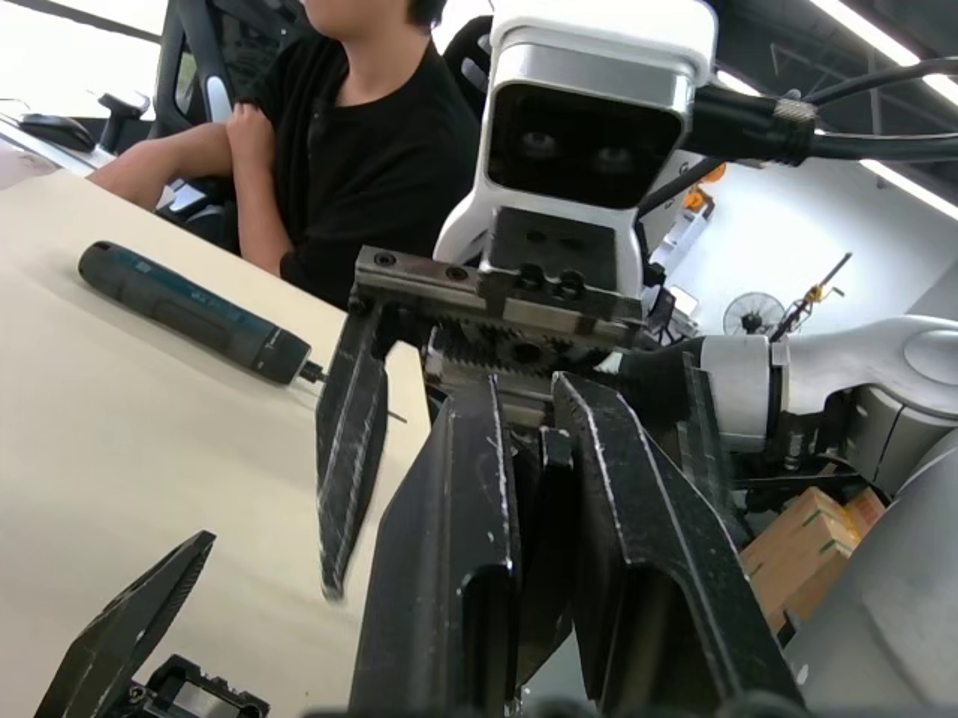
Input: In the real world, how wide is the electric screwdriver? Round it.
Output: It measures about 4 cm.
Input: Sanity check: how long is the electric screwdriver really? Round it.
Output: Looks like 18 cm.
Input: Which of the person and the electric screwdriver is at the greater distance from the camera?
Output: It's the person.
